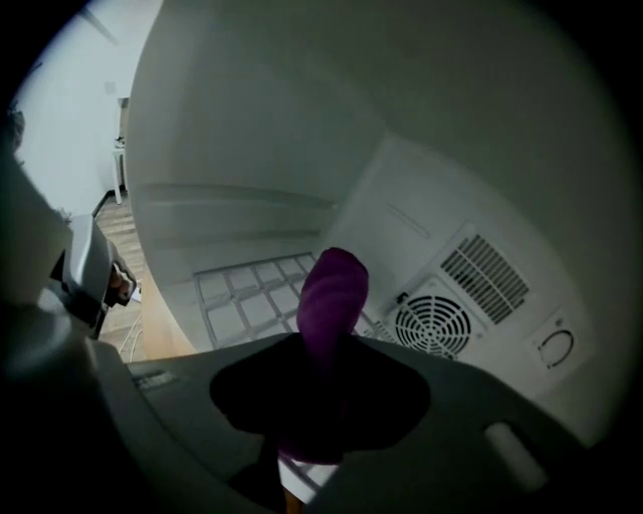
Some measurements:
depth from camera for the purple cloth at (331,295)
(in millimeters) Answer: 108 mm.
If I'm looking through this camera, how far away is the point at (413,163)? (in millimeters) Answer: 126 mm.
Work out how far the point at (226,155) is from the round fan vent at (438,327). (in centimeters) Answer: 22.8 cm.
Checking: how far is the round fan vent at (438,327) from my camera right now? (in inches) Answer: 4.8 in.
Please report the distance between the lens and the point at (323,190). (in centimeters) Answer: 14.9 cm.
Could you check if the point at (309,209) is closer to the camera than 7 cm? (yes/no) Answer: No.
